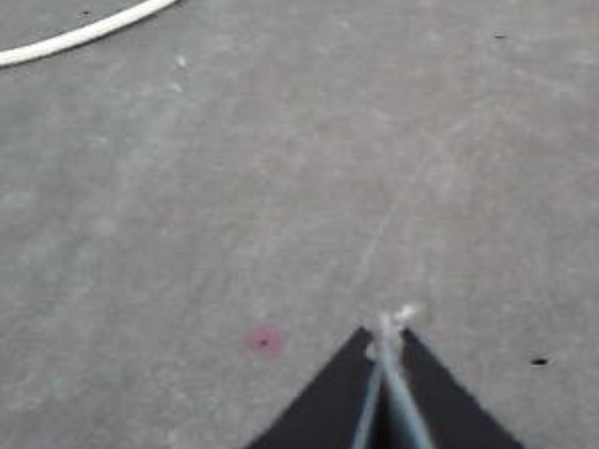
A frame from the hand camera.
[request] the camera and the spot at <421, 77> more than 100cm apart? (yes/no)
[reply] no
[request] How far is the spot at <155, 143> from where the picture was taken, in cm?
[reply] 38.8cm
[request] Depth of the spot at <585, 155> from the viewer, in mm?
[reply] 380mm
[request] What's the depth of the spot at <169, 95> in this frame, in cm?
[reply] 41.9cm
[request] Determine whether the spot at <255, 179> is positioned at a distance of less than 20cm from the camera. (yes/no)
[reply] no
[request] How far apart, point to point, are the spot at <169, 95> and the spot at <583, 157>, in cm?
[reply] 18.9cm
